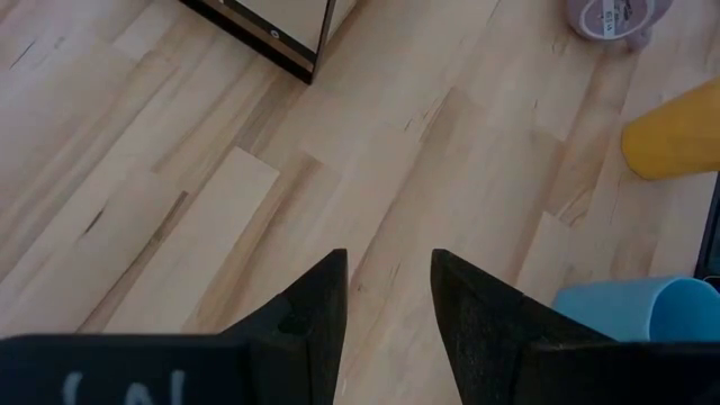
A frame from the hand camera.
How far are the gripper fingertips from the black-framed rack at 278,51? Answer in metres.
Close to 0.243 metres.
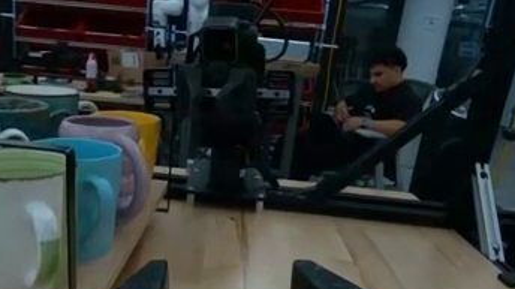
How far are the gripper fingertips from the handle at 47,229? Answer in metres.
Close to 0.233 metres.
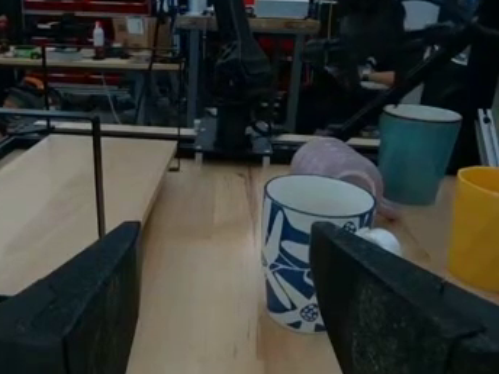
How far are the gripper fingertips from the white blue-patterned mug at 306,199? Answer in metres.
Close to 0.262 metres.
